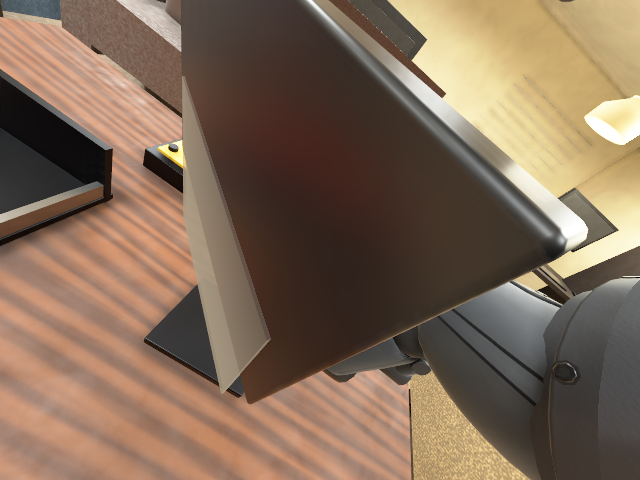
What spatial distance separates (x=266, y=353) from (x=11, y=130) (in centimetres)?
52.5

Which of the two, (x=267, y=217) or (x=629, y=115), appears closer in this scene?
(x=267, y=217)

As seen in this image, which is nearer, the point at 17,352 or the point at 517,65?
the point at 17,352

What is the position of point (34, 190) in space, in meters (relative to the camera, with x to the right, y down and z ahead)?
(-0.378, -0.066, 0.315)

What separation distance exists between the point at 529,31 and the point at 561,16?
32.6 cm

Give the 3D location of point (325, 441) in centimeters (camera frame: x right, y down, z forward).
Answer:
(0.8, 28.7, 33.9)

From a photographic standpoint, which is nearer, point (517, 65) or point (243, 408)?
point (243, 408)

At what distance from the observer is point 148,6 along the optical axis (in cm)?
136.8

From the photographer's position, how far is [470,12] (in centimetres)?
349.6

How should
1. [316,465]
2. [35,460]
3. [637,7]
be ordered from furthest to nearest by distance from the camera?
1. [637,7]
2. [316,465]
3. [35,460]

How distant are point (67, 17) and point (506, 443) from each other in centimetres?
227.9

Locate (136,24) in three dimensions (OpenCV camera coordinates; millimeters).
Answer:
(-951, -1116, 1230)

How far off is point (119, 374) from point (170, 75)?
5.337ft

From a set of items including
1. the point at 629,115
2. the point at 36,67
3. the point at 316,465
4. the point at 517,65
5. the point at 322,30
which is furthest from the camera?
the point at 517,65

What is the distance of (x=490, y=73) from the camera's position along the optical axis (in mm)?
3797

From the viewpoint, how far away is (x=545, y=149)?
4.139 m

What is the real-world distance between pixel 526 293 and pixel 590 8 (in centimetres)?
490.1

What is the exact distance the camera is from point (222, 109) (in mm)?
92

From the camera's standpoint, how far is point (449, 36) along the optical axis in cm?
369.1

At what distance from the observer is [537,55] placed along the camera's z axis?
355.4 cm

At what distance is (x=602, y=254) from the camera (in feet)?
10.886

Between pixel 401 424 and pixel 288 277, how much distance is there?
50.8cm

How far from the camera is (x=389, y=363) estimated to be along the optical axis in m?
0.085
